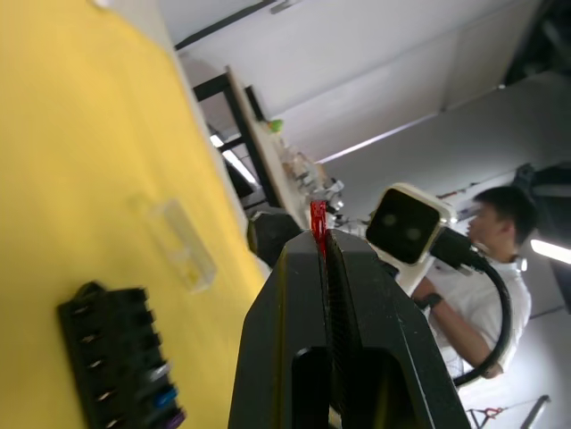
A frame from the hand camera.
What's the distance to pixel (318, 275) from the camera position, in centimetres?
7.1
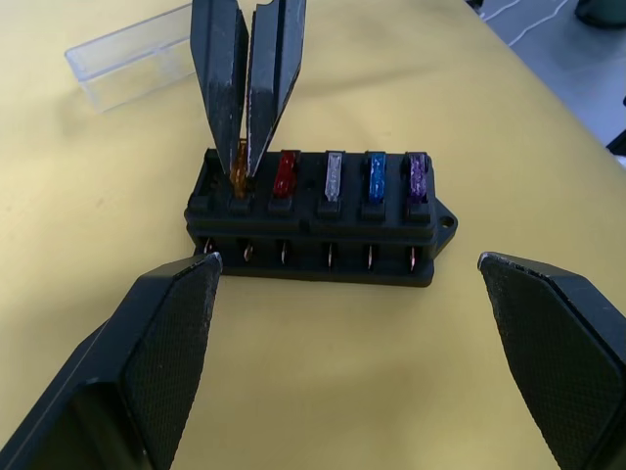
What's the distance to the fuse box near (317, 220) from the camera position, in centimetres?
13.9
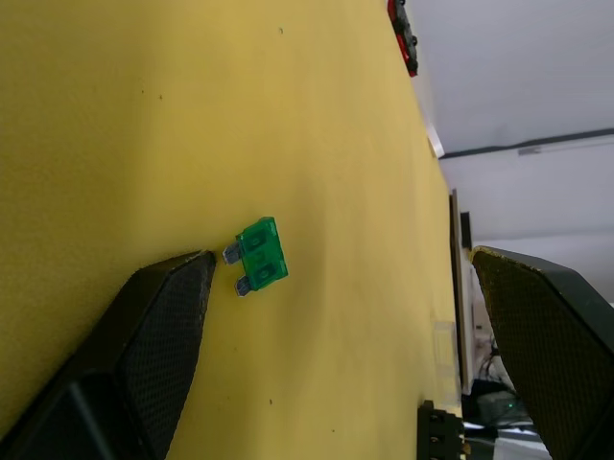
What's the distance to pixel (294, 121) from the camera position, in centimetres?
15.6
